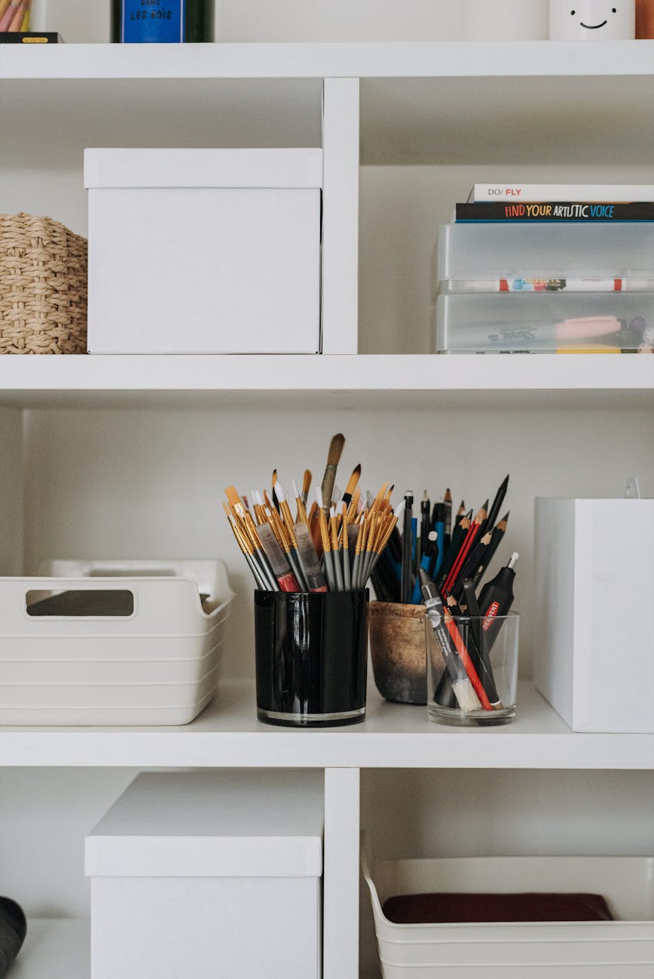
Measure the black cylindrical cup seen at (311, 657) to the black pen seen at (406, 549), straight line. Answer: 14.3 cm
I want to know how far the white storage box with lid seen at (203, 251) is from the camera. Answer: 111.3 cm
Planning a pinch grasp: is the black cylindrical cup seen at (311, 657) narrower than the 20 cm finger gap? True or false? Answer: true
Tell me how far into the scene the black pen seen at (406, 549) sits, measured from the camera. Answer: 120.4 cm
